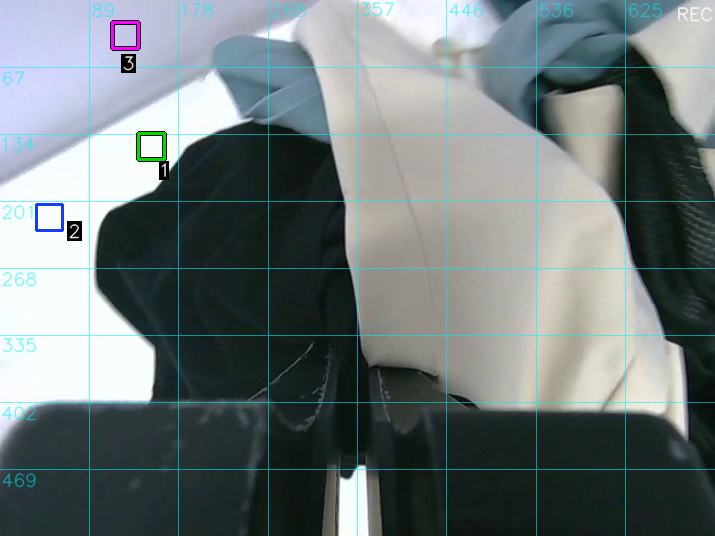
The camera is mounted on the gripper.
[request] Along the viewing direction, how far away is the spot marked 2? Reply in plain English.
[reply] 51.9 centimetres, roughly.
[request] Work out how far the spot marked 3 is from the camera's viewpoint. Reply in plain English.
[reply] Around 39.1 centimetres.
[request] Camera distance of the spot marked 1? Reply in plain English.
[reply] That's 47.4 centimetres.
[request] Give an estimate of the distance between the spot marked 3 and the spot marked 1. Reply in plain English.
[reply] Looks like 11.5 centimetres.
